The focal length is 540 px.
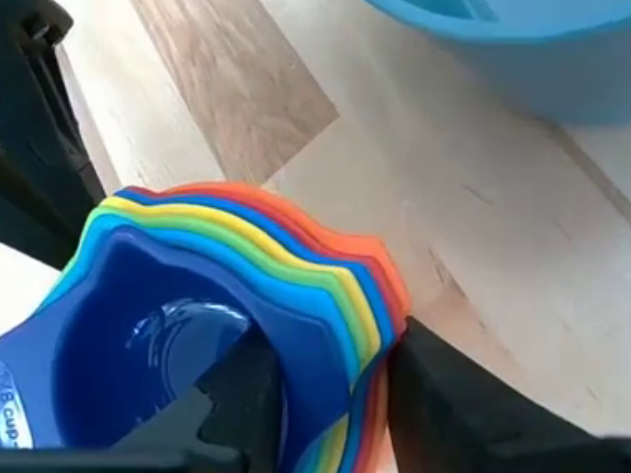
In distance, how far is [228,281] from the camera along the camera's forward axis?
85 millimetres

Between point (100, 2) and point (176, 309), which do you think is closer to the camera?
point (176, 309)

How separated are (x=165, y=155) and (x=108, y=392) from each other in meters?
0.114

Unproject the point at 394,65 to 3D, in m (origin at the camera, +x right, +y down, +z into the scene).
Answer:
(0.022, -0.048, 0.155)

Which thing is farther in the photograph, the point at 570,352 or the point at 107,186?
the point at 107,186

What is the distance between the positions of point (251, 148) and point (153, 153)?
4.4 cm

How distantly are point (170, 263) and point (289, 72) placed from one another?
100mm

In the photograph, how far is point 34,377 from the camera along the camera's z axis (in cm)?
9.3

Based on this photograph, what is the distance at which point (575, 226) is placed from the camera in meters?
0.129

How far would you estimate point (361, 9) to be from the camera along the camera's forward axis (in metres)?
0.162

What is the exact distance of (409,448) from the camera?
0.086 m

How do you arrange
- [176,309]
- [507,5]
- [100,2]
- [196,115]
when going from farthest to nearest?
[100,2] → [196,115] → [507,5] → [176,309]

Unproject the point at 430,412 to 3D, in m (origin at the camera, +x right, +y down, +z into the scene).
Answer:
(0.016, 0.025, 0.077)

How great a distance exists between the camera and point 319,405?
0.080m

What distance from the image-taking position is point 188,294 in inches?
3.78

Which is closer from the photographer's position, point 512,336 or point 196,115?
point 512,336

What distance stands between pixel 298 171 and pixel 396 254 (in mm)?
41

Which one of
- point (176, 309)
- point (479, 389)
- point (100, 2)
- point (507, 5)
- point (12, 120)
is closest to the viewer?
point (479, 389)

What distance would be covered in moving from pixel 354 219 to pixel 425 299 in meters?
0.030

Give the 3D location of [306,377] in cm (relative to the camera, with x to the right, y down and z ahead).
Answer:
(-0.2, 2.1, 8.0)

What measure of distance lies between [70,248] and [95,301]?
47mm

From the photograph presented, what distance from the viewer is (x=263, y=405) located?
0.071 meters

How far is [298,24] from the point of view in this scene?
17.2 cm
